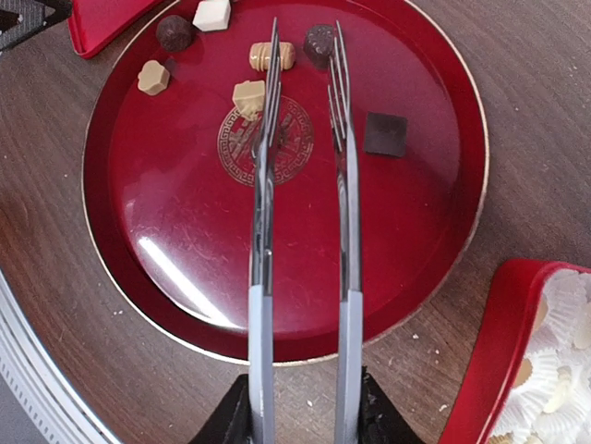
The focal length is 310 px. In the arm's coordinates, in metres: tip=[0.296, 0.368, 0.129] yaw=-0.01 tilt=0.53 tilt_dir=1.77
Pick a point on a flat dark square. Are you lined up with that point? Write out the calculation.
Flat dark square: pixel (385, 134)
Where the gripper would land: (326, 318)
Gap right in the image ~ 0.043 m
Gap up in the image ~ 0.116 m
Image right, in the arm's axes = (cos(yaw), sin(yaw)) = (cos(-0.01), sin(-0.01)) = (1.000, -0.010)
Image up, in the arm's axes = (-sin(yaw), cos(yaw)) = (0.010, 1.000)
Move = gap right * image right + gap up * image up = 0.043 * (1.000, -0.010) + 0.116 * (0.010, 1.000) = (0.044, 0.116) m
New position = tip + move = (0.296, 0.368) + (0.044, 0.116) = (0.340, 0.484) m
Distance to move = sqrt(0.044**2 + 0.116**2) = 0.124 m
Lined up (within 0.02 m)? 0.124 >= 0.02, so no
